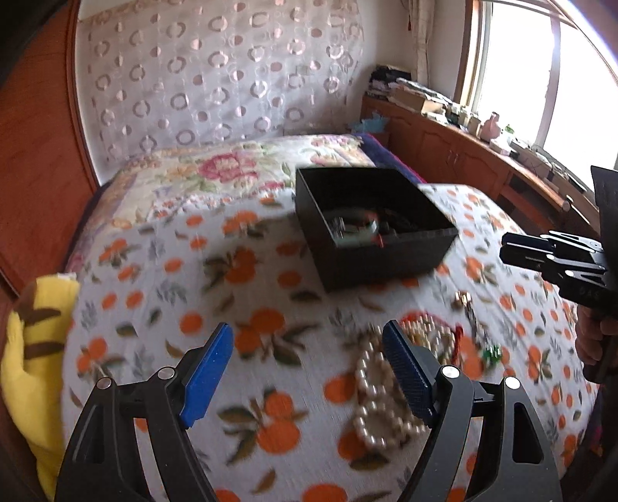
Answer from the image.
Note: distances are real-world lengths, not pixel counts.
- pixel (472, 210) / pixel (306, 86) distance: 1.9 metres.
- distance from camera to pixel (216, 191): 0.8 metres.
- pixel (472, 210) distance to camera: 0.3 metres.
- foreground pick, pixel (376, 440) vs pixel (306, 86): Pixel (376, 440).
